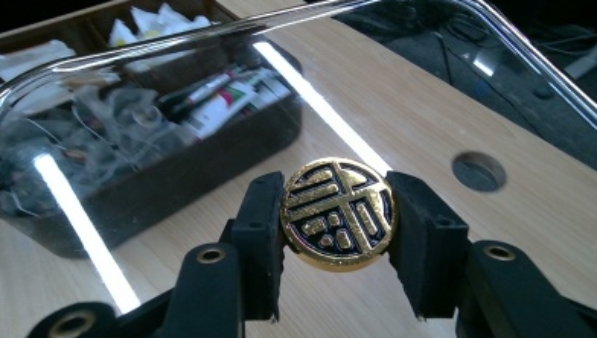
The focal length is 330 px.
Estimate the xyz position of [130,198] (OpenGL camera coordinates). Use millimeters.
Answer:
(-121, -22, -241)

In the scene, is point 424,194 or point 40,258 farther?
point 40,258

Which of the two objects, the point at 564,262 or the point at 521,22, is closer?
the point at 564,262

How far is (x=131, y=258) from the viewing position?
25.8 cm

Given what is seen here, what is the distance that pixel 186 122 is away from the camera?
0.30 metres

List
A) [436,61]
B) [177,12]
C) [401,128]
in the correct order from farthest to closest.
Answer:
1. [436,61]
2. [177,12]
3. [401,128]

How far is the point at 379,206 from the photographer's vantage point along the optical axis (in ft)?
0.28

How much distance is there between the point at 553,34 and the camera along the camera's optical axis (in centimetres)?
165.0

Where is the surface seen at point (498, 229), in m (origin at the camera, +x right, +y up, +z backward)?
(0.166, -0.050, -0.268)

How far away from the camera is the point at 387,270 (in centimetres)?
24.9

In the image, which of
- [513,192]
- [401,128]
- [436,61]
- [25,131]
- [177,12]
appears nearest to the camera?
[25,131]

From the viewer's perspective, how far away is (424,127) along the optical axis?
342 millimetres

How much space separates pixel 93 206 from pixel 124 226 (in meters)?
0.03

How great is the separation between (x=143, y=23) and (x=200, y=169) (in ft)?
0.74

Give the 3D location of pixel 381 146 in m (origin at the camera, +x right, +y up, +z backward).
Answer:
(0.082, 0.022, -0.326)

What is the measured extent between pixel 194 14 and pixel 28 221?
0.30 m

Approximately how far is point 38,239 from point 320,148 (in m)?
0.23

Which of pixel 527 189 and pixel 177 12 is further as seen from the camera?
pixel 177 12

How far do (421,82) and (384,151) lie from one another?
123mm

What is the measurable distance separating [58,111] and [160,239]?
0.14 metres

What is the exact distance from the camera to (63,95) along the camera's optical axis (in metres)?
0.30

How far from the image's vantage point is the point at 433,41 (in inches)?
64.36

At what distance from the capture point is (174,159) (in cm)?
24.4
